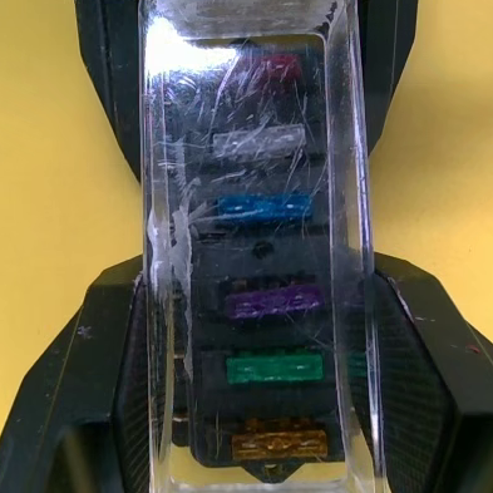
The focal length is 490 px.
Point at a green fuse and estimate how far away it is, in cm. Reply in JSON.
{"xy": [274, 368], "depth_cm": 8.9}
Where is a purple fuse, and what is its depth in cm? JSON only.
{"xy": [274, 299], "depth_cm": 9.0}
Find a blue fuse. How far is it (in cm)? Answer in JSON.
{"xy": [264, 206], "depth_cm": 9.0}
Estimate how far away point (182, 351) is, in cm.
9.1
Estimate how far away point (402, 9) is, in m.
0.103
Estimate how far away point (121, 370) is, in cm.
6.4
